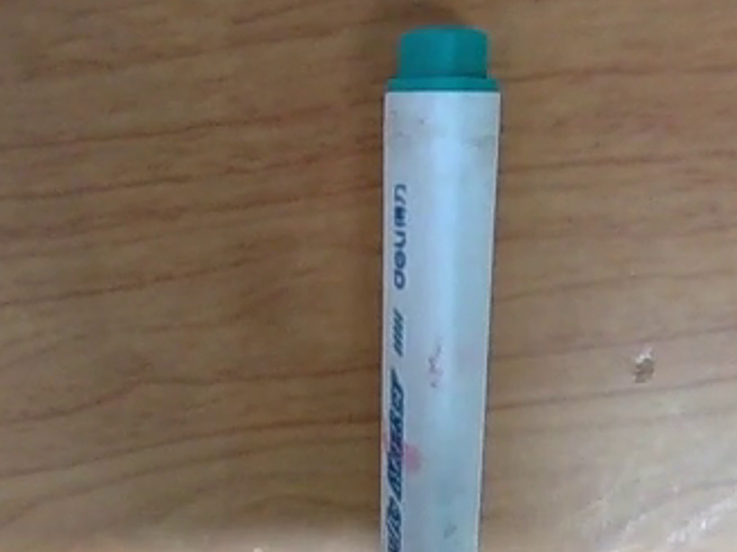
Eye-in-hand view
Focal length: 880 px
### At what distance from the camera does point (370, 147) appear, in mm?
110 mm

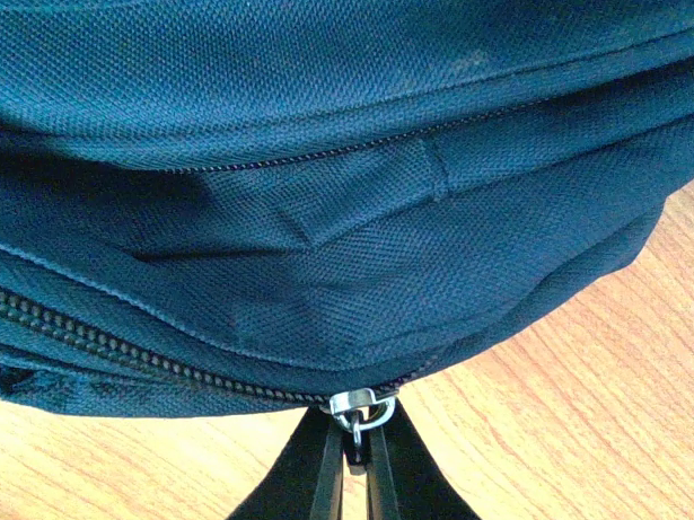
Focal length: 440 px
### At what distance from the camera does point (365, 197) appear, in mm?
108 mm

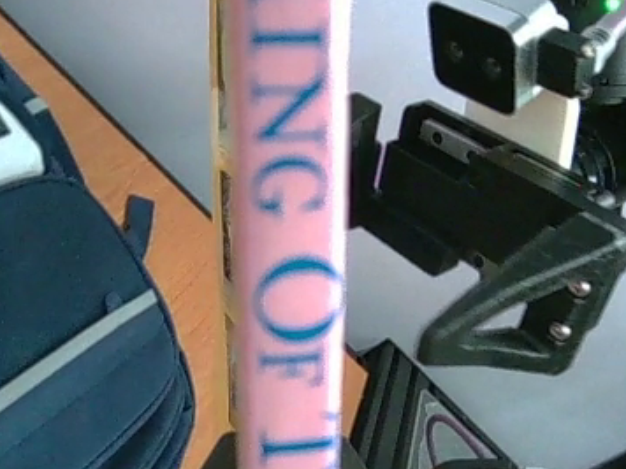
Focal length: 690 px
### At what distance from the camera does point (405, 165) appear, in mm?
320 mm

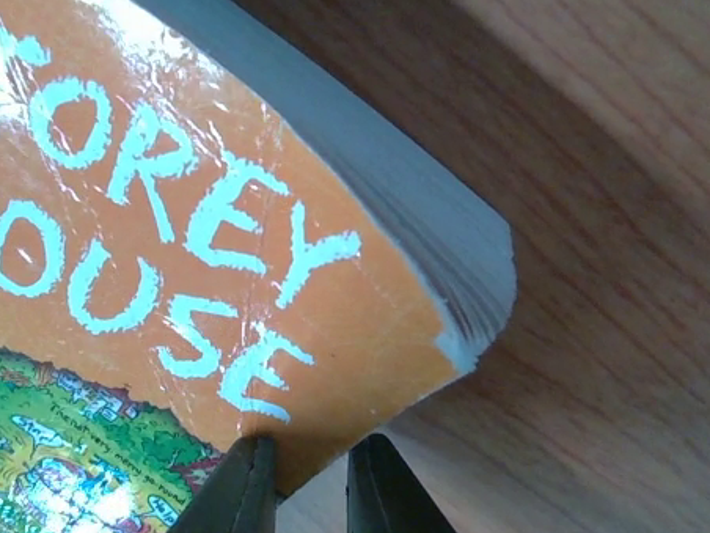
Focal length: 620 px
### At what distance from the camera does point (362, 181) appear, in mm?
69 mm

